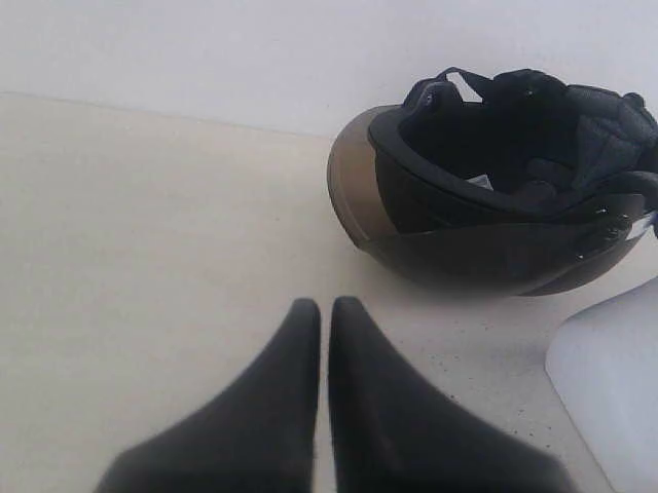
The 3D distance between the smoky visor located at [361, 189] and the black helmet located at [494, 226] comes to 10.0 cm.
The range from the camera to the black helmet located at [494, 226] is 30.5 cm.
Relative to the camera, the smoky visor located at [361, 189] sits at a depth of 36.4 cm.
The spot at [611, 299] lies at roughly 35.5 cm from the camera.
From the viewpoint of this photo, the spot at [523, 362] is 39.6 cm away.
